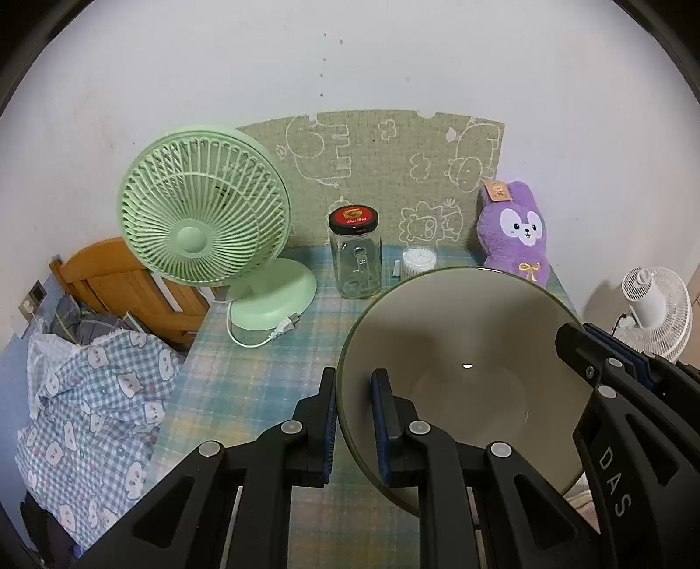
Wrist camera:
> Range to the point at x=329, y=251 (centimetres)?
The point at x=329, y=251 sits about 53.0 cm away.
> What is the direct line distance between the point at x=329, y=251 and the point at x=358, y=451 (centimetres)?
Around 47.3 cm, point to point.
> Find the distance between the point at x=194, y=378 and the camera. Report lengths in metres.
I'd say 0.354 m.
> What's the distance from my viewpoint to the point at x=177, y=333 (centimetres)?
Maybe 76.1 cm.
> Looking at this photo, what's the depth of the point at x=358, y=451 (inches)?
The point at x=358, y=451 sits about 3.5 in away.
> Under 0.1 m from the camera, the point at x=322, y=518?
no
